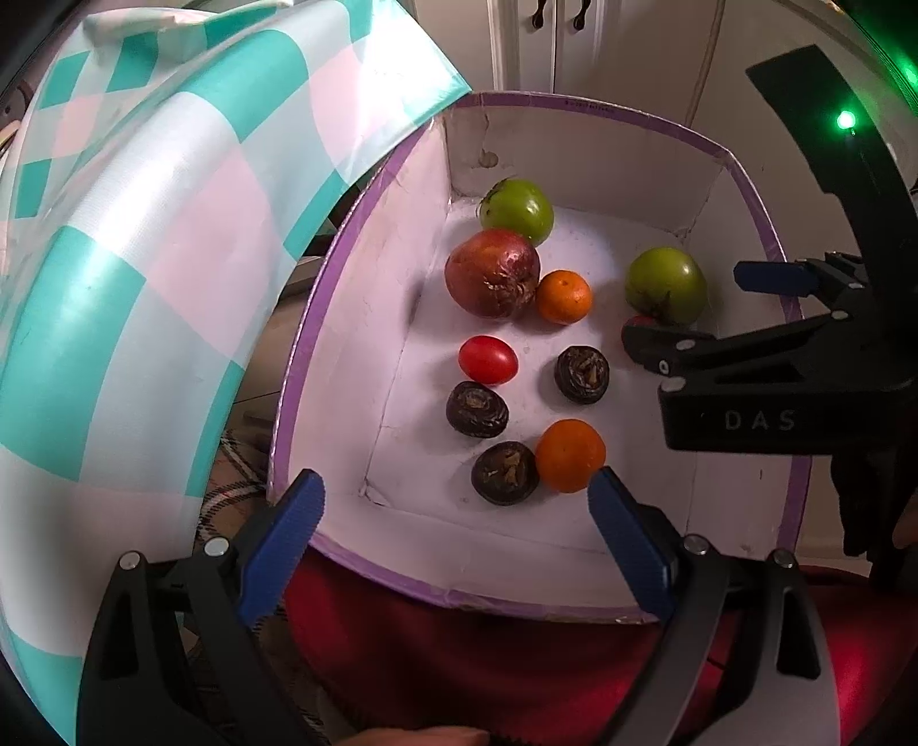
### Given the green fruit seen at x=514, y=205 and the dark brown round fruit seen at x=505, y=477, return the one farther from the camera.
The green fruit.

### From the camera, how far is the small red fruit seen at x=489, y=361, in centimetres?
Roughly 20.2 centimetres.

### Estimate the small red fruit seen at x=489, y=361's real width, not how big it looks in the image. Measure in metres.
Roughly 0.037 metres.

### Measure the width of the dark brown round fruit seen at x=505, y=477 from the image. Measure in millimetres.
Roughly 36 millimetres.

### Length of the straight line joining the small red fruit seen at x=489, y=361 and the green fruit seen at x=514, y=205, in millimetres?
Roughly 114 millimetres.

